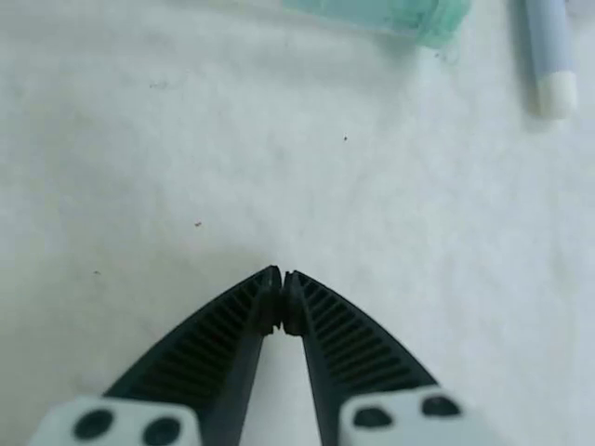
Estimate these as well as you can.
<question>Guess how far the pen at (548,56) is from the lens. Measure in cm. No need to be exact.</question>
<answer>15 centimetres</answer>
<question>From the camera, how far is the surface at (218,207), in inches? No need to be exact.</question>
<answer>6 inches</answer>
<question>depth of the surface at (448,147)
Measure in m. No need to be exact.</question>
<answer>0.15 metres</answer>
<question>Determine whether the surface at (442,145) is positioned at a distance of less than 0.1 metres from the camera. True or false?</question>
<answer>False</answer>
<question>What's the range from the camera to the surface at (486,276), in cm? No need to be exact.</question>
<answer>15 centimetres</answer>
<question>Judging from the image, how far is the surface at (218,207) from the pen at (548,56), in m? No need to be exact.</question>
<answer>0.13 metres</answer>
